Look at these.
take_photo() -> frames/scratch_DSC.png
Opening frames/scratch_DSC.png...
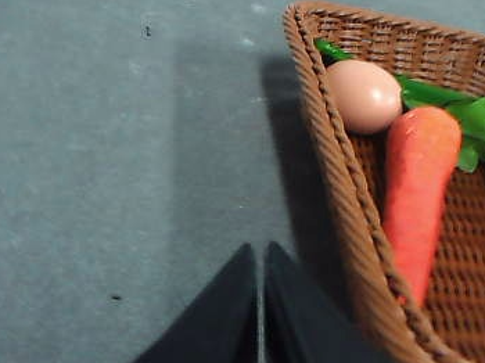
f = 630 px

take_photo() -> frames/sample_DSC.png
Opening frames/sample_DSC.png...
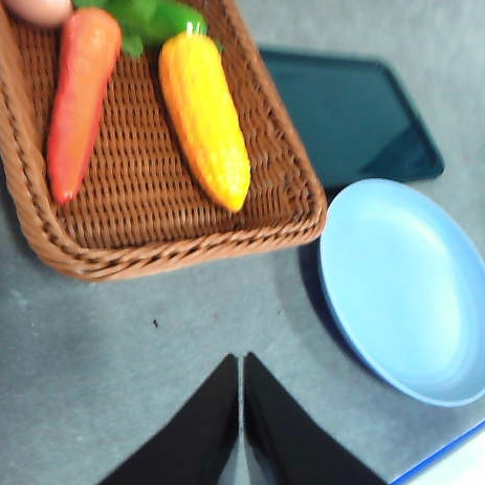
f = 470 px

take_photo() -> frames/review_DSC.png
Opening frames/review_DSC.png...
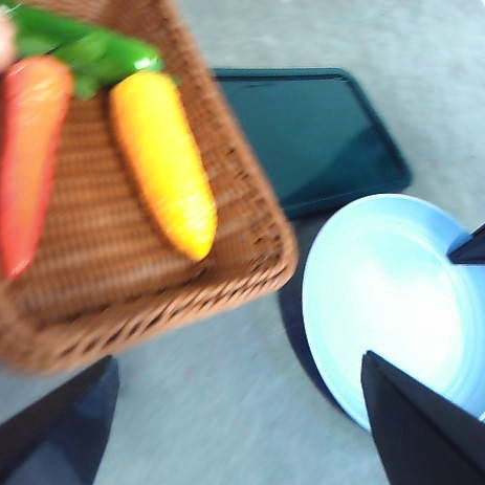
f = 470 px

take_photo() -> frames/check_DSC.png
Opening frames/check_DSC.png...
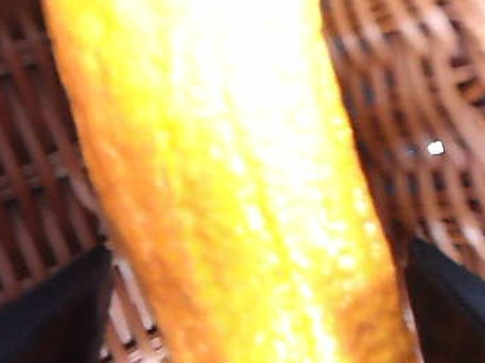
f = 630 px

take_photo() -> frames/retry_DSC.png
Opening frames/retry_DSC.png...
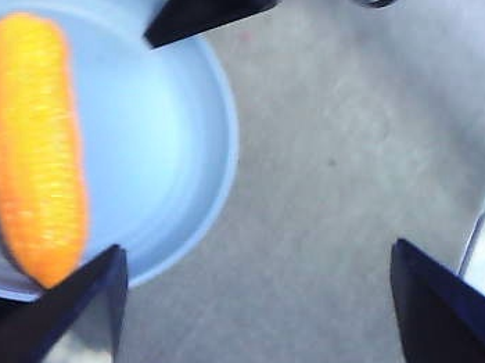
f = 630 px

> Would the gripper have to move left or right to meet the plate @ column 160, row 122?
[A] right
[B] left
B
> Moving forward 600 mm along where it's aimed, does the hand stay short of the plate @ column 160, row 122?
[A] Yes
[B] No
B
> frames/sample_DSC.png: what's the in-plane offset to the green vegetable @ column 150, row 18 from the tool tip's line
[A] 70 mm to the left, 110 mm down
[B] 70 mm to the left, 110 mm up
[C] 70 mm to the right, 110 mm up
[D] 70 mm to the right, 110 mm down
B
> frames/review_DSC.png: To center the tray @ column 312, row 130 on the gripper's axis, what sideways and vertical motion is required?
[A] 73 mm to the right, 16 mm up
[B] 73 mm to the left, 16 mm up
A
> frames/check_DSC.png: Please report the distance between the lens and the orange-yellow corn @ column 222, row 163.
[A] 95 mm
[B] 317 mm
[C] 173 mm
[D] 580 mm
A
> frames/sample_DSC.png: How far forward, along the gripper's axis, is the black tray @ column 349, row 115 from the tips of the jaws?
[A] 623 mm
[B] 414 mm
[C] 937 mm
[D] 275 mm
B
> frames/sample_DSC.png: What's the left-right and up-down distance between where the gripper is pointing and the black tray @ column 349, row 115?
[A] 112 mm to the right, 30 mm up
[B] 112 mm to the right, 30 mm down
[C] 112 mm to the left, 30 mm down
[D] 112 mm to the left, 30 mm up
A
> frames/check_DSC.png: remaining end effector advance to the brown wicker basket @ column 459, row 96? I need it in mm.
6 mm
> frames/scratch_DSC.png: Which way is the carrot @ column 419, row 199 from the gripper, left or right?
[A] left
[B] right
B
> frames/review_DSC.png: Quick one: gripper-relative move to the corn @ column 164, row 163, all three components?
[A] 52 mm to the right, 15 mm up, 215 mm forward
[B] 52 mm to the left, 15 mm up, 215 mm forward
B
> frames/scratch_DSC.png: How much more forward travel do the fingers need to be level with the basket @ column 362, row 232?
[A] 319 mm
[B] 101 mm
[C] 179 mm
B
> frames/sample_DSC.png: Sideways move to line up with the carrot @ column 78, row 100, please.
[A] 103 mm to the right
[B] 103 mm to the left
B
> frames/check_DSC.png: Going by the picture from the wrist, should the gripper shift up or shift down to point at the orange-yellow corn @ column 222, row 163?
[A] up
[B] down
A
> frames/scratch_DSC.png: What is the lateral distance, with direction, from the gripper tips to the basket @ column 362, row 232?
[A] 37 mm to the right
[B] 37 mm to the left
A
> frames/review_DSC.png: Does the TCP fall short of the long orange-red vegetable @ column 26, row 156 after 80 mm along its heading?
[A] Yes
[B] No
A
